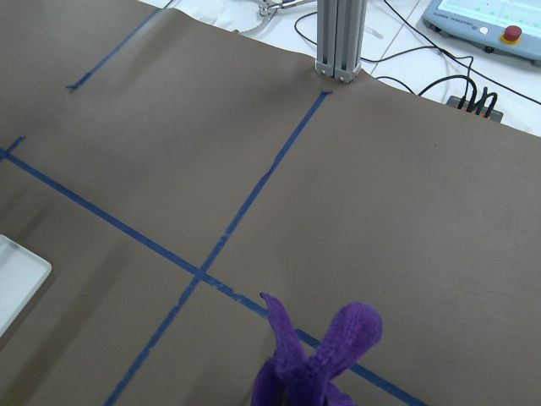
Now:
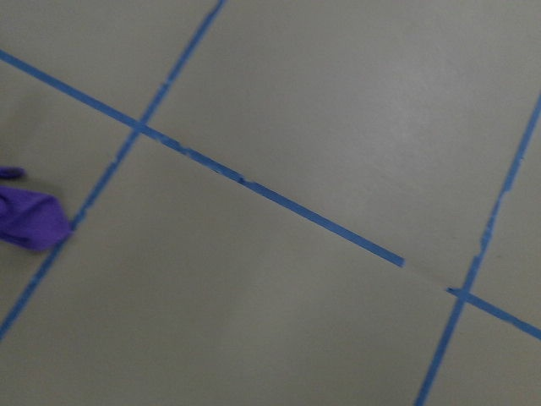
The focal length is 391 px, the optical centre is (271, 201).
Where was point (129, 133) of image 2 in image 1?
[192, 280]
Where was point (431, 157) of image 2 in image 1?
[477, 306]
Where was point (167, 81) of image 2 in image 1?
[226, 234]
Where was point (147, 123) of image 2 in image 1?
[207, 271]
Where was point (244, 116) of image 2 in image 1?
[291, 264]
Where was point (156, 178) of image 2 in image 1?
[210, 321]
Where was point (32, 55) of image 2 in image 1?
[125, 216]
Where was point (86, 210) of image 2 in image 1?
[149, 349]
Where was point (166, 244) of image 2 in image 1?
[213, 387]
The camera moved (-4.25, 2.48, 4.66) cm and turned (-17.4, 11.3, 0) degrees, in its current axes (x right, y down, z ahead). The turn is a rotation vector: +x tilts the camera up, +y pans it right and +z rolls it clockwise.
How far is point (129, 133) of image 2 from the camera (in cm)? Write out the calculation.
In image 1: (192, 280)
Lens distortion: small
Without the rotation = (192, 280) rotated by (17.4, -11.3, 0) degrees = (109, 161)
Parallax in y = 161 - 133 = 28 px
Pixels from centre = 161 - 201 = -40 px
Depth = (focal length · move down - pixels from centre · move ahead) / parallax = (391 · 2.48 - (-40) · 4.66) / 28 = (969.68 - (-186.4)) / 28 = 1156.08 / 28 = 41.3 cm
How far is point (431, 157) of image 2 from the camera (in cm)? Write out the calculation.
In image 1: (477, 306)
Lens distortion: small
Without the rotation = (477, 306) rotated by (17.4, -11.3, 0) degrees = (382, 181)
Parallax in x = 382 - 431 = -49 px
Pixels from centre = 382 - 271 = 111 px
Depth = (focal length · move right - pixels from centre · move ahead) / parallax = (391 · (-4.25) - 111 · 4.66) / (-49) = (-1661.75 - 517.26) / (-49) = -2179.01 / (-49) = 44.5 cm
